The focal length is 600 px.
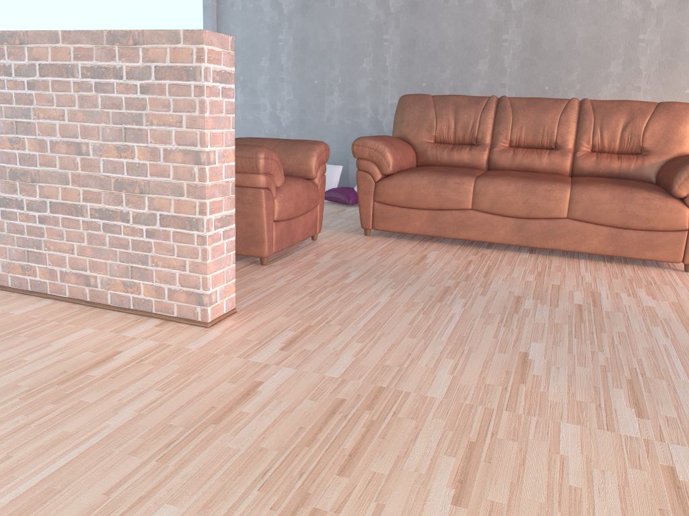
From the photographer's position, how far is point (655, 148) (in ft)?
12.8

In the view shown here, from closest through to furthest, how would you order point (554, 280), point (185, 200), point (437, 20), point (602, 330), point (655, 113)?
point (185, 200) → point (602, 330) → point (554, 280) → point (655, 113) → point (437, 20)

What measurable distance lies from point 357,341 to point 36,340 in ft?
3.65

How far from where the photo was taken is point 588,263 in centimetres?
351

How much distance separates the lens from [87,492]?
4.17 ft

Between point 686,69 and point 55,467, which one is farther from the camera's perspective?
point 686,69

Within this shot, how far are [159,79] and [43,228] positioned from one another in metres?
0.84

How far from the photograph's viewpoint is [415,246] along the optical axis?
3766mm

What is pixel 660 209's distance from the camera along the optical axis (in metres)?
3.32

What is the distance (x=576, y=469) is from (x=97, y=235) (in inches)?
73.5

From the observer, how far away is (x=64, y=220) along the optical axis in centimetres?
237

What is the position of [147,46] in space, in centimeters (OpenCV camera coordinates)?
(-68, -74, 208)

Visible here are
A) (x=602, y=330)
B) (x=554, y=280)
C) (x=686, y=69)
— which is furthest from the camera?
(x=686, y=69)

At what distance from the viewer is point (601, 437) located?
1.58 metres

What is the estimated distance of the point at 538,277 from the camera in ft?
10.3

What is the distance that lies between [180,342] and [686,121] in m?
3.51

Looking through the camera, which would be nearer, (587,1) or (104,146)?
(104,146)

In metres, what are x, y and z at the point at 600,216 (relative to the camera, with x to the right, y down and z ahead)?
(1.48, -0.24, 3.44)

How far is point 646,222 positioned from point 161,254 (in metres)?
2.65

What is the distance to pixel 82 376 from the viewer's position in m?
1.80

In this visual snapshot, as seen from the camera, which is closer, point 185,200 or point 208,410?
point 208,410

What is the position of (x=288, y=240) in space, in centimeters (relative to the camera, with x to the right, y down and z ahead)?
(-31, -10, 333)

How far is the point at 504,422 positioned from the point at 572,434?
0.18m
